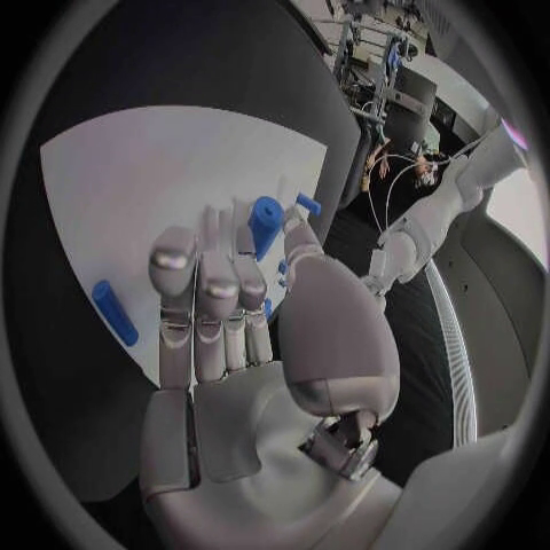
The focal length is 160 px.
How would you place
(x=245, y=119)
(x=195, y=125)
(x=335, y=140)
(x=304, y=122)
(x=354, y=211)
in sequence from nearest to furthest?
(x=195, y=125) < (x=245, y=119) < (x=304, y=122) < (x=335, y=140) < (x=354, y=211)

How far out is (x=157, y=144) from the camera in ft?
0.24

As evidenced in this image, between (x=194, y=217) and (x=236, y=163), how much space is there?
60 millimetres

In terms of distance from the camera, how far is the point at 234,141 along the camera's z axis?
0.12 m

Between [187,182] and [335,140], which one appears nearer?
[187,182]

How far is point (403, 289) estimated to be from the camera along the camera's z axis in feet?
4.82

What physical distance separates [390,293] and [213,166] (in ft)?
5.91

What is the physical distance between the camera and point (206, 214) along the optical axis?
0.14 m

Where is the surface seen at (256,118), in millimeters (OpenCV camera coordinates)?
(-17, -128, 127)

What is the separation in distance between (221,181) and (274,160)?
8.1 centimetres

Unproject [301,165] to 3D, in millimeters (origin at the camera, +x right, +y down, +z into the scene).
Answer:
(50, -147, 235)

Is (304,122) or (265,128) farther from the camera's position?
(304,122)

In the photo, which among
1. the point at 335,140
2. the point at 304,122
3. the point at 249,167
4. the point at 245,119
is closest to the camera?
the point at 245,119

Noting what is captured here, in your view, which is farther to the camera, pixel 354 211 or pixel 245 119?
pixel 354 211

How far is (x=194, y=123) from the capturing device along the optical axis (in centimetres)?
8.6

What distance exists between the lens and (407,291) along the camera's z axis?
1463 mm

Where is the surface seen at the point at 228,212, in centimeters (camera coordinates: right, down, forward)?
(-4.5, -5.1, 15.1)

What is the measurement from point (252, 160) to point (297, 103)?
4.06 inches

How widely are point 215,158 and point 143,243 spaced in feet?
0.27

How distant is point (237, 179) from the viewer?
0.480 ft

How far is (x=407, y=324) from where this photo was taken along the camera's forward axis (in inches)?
44.75

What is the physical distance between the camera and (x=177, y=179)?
0.317 feet

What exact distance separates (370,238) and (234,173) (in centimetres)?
239.4
